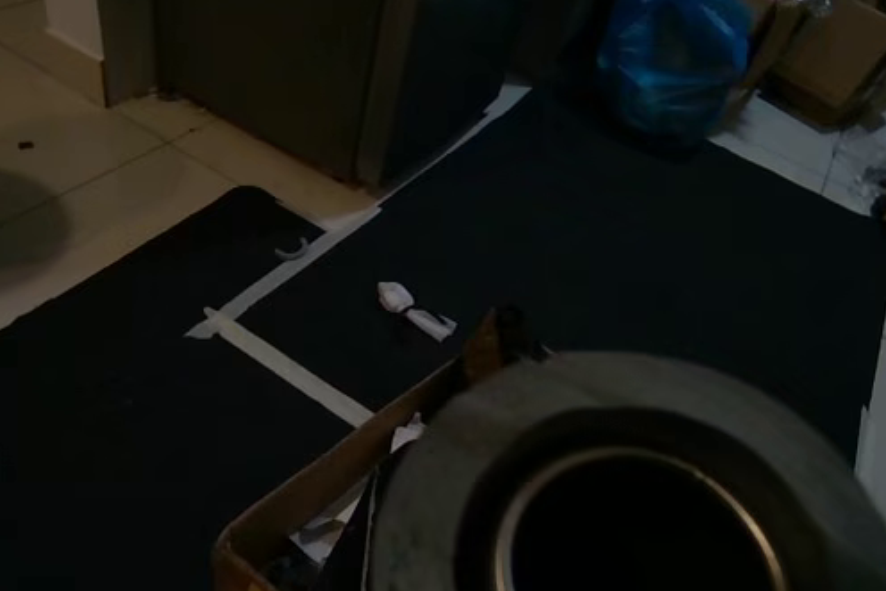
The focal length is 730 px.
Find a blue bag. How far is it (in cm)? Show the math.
Location: (701, 31)
Endpoints: (606, 35), (740, 79)
Apparent size = √((740 − 606)² + (79 − 35)²) = 141 px
Actual size ≈ 27.9 cm
Distance from the camera = focal length × actual size / apparent size = 730 × 27.9 / 141 = 144.4 cm
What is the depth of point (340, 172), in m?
1.158
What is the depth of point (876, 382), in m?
1.120
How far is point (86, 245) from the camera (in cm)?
96.8
